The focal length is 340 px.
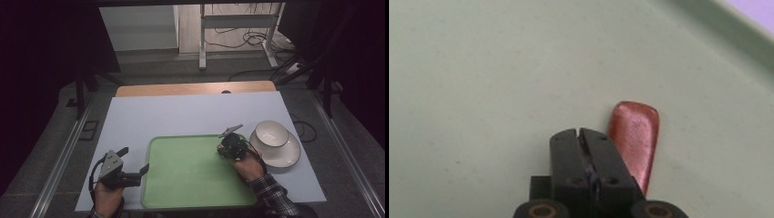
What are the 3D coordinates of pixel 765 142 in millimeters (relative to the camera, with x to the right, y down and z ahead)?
(61, 12, 119)

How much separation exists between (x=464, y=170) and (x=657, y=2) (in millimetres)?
96

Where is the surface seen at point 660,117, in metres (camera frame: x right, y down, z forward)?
(0.027, 0.003, 0.121)

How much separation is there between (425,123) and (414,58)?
0.03 m

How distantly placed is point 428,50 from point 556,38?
1.96 inches

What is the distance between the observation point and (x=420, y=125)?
117 millimetres

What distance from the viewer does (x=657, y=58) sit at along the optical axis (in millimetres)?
129

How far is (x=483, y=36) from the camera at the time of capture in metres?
0.13

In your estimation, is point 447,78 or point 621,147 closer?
point 621,147

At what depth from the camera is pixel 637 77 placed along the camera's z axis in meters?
0.13

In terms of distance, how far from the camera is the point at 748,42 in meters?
0.13

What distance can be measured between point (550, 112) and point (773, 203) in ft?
0.26

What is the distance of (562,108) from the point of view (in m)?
0.12

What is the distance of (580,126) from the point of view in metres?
0.12

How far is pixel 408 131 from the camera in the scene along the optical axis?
0.12m

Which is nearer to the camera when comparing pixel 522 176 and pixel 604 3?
pixel 522 176

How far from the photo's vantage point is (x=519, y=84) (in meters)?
0.12

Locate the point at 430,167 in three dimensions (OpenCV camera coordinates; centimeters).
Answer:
(-5.3, 2.0, 11.2)

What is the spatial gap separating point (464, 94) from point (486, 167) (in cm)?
2.9

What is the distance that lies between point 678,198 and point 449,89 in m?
0.09
